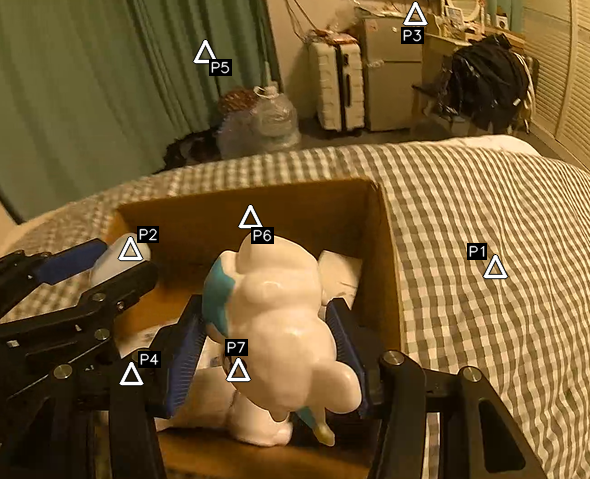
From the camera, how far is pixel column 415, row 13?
1436 millimeters.
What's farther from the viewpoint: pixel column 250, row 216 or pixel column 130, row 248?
Pixel column 250, row 216.
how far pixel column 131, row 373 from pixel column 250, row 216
169 millimeters.
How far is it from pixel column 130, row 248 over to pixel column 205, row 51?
2133 millimeters.
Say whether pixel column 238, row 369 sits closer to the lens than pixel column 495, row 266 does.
Yes.
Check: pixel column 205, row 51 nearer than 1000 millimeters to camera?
No.
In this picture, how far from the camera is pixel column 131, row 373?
62 millimeters.
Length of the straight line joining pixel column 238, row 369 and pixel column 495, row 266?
296 millimeters.
